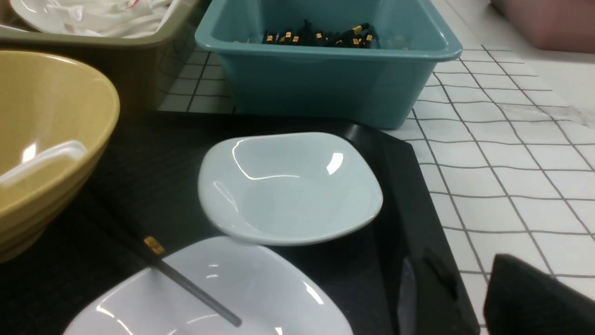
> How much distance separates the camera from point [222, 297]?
24.8 cm.
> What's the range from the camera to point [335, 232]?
26.4 cm.
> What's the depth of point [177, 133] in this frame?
40.2 cm.
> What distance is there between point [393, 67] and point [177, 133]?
20.8 cm.
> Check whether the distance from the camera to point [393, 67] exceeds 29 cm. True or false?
True.
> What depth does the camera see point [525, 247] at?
31.3 cm.
